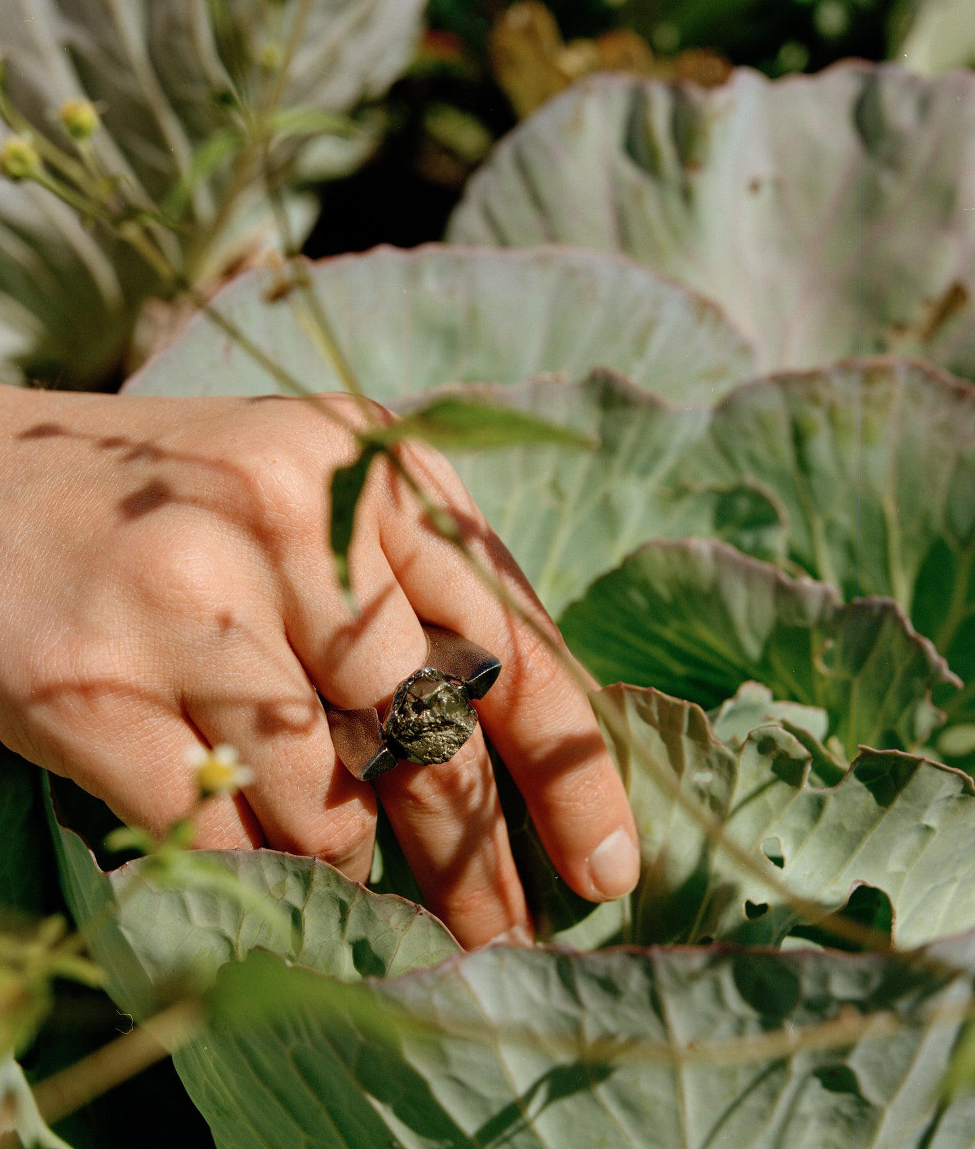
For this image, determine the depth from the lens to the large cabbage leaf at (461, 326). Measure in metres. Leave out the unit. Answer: 0.325
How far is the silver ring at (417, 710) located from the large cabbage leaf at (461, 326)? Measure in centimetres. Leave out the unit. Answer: 12.1
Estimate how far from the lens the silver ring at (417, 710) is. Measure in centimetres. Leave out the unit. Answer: 22.6
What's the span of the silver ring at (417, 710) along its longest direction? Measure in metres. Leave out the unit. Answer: 0.026
